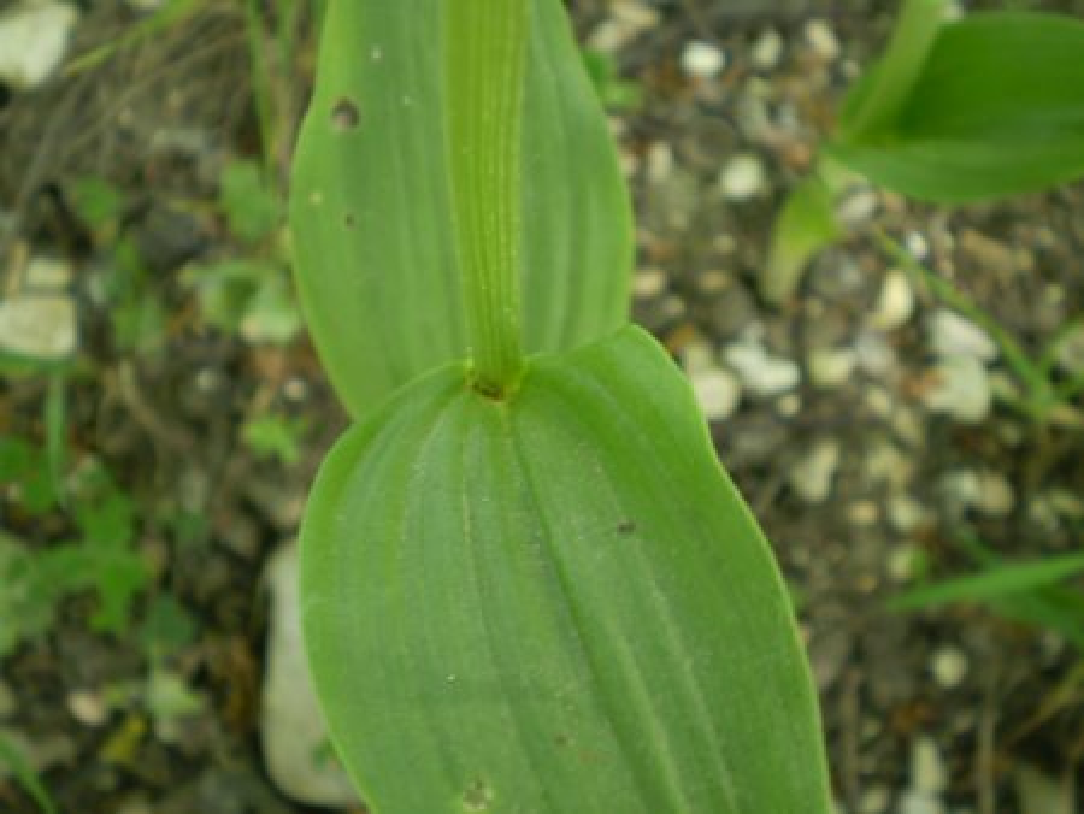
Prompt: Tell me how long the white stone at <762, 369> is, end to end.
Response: 1.6 cm

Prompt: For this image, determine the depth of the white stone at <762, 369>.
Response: 43.2 cm

